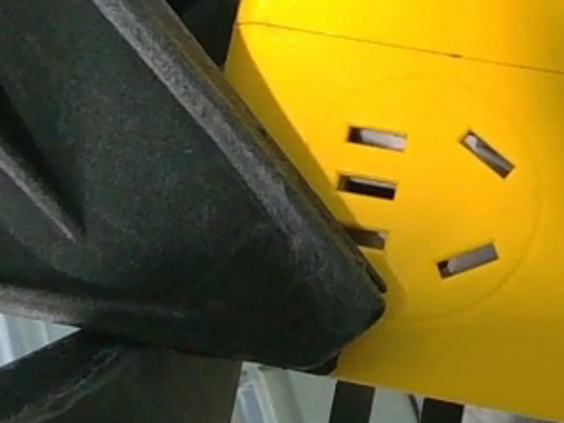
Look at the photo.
Determine whether the spot at pixel (511,168) is positioned at a distance of less than 200 mm from the camera.
1. No
2. Yes
Answer: 2
depth of the spot at pixel (282,168)
1. 46 mm
2. 101 mm
Answer: 2
From where this photo was taken, how far away is the spot at pixel (351,46)?
1. 374 mm
2. 59 mm
3. 109 mm
4. 202 mm
Answer: 3
Would you say the spot at pixel (235,227) sits under 49 mm away from the camera?
1. Yes
2. No
Answer: 2
Can you tell how far the spot at pixel (79,82) is from the camera?
1. 104 mm
2. 155 mm
Answer: 1
Work out how far the spot at pixel (79,82) is from the spot at pixel (511,168).
1. 38 mm
2. 54 mm
Answer: 2
Could you estimate how far the spot at pixel (159,8) is from the camera?
1. 101 mm
2. 567 mm
3. 179 mm
4. 319 mm
Answer: 1
